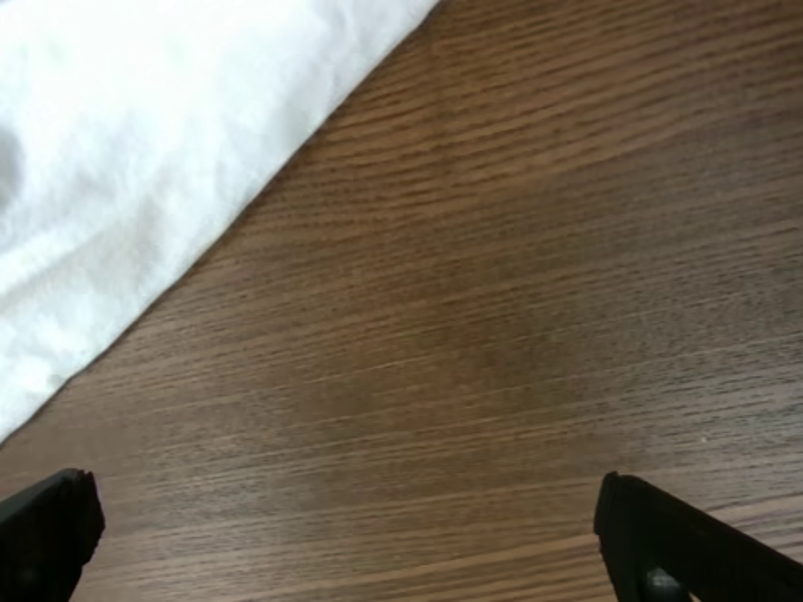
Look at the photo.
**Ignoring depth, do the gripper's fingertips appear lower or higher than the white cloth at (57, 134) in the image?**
lower

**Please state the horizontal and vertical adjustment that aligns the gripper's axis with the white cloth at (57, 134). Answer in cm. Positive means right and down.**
-9.3, -4.7

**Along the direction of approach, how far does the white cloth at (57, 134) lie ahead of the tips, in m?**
0.106

